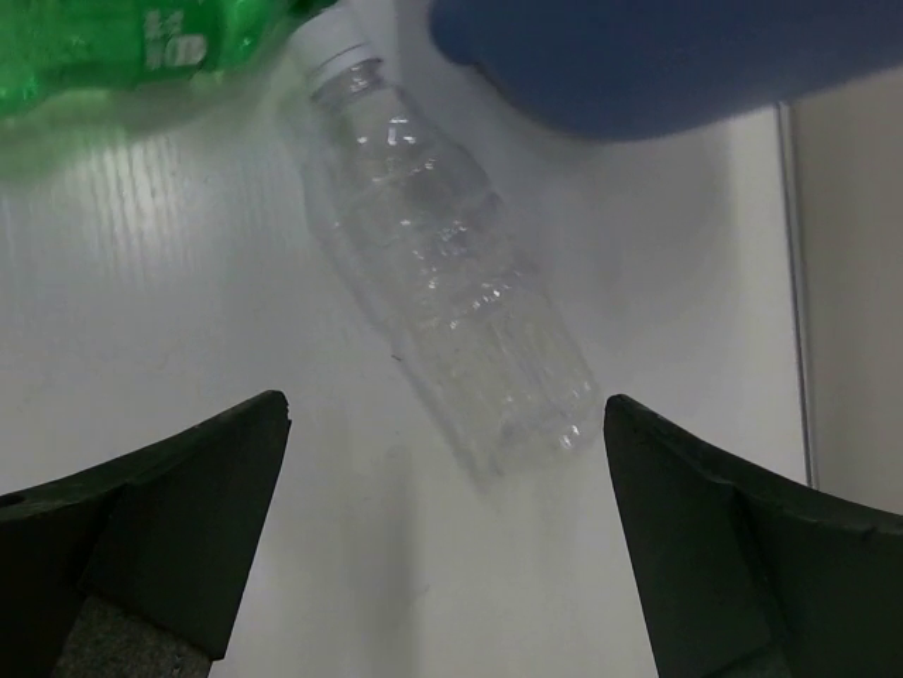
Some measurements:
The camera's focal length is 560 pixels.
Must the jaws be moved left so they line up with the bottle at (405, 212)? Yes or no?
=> yes
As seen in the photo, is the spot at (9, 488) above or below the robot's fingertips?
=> below
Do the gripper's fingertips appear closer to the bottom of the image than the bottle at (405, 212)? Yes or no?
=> yes
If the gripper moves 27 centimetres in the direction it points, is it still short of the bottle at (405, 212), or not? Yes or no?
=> no
